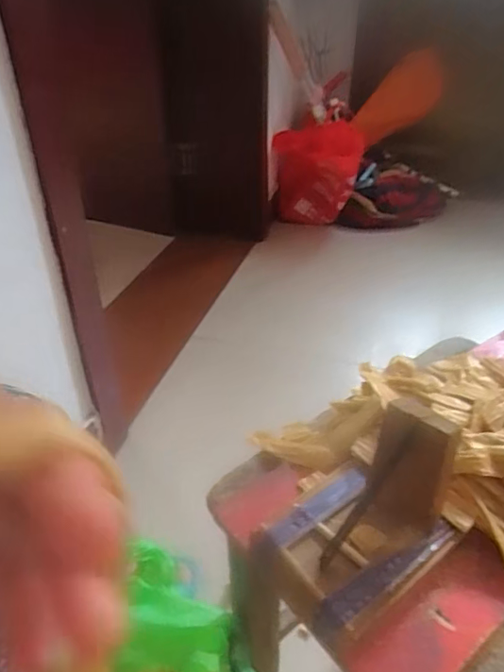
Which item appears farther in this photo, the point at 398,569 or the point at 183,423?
the point at 183,423

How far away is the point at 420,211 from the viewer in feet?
5.96

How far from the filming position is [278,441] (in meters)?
0.43

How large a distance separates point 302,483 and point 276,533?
6.0 centimetres

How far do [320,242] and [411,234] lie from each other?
0.31 metres

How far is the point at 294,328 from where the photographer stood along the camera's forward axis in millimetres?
1489

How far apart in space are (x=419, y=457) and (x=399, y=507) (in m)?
0.04

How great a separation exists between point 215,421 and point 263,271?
47.3cm

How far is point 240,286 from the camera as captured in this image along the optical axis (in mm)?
1504

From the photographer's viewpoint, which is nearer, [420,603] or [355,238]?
[420,603]

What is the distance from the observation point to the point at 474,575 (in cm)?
33.1

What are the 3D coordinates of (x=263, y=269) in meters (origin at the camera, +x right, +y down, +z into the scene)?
(0.036, -0.200, 1.597)

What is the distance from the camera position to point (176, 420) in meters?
1.36

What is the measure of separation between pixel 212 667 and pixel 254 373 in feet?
3.13

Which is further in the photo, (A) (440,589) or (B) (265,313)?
(B) (265,313)

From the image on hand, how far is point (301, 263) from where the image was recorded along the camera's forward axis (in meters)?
1.66

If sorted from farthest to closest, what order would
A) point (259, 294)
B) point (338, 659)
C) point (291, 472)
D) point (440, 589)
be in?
point (259, 294), point (291, 472), point (440, 589), point (338, 659)

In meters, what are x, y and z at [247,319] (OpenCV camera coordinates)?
(-0.012, -0.046, 1.467)

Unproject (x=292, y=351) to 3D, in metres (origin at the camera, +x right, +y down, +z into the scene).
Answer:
(0.111, 0.043, 1.466)

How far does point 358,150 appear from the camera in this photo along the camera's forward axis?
1768 millimetres

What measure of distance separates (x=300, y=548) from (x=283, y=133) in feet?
5.35

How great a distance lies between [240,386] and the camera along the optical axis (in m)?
1.44

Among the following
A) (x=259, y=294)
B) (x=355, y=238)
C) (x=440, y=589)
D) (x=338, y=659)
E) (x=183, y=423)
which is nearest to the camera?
(x=338, y=659)
